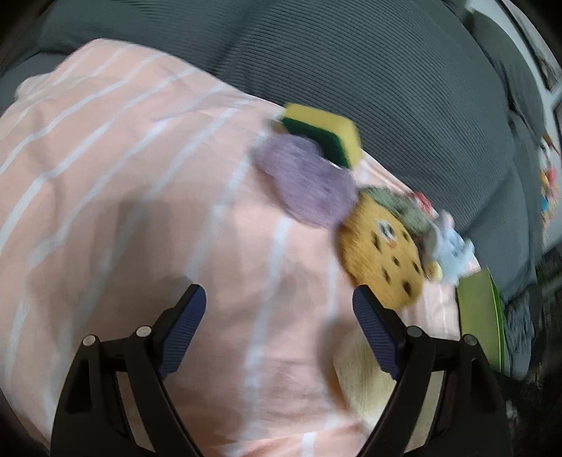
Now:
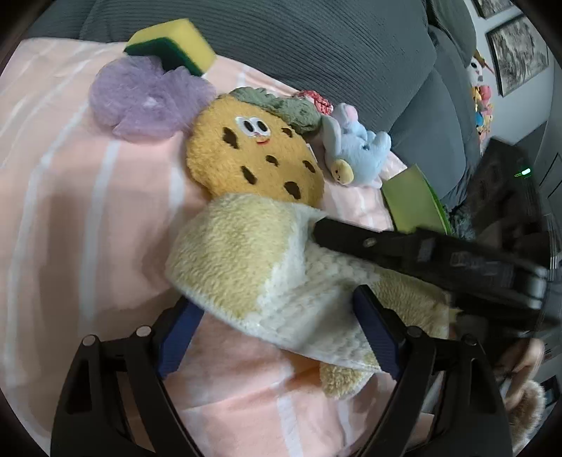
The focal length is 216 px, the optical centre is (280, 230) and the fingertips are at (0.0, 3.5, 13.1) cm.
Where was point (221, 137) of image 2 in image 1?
[371, 240]
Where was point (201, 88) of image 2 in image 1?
[351, 185]
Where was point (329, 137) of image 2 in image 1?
[431, 242]
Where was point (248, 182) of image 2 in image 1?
[386, 281]
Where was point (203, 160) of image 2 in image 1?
[360, 259]
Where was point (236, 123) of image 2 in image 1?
[377, 227]
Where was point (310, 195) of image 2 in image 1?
[415, 293]
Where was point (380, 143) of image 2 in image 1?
[466, 251]
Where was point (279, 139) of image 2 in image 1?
[401, 243]
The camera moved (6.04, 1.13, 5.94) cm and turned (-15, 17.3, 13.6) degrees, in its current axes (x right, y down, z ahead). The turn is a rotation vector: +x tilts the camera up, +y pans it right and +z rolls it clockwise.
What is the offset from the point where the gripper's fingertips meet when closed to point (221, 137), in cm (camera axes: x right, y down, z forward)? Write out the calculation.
Same point in image 1: (371, 240)
Lens distortion: too large to triangulate
Depth by eye ≈ 13.3 cm
Right of the camera ≈ -4.1 cm
Down from the camera ≈ -6.3 cm
Offset = (right, down, depth) - fingertips = (-4.1, -6.3, 13.3) - (0.0, 3.5, 13.1) = (-4.1, -9.8, 0.2) cm
Is that point where the fingertips would close? no
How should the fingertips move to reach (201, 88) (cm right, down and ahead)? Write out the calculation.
Same point in image 1: (351, 185)
Lens distortion: too large to triangulate
Depth by eye ≈ 14.7 cm
Right of the camera ≈ -6.8 cm
Down from the camera ≈ -12.2 cm
Offset = (right, down, depth) - fingertips = (-6.8, -12.2, 14.7) - (0.0, 3.5, 13.1) = (-6.8, -15.7, 1.6) cm
Is that point where the fingertips would close? no
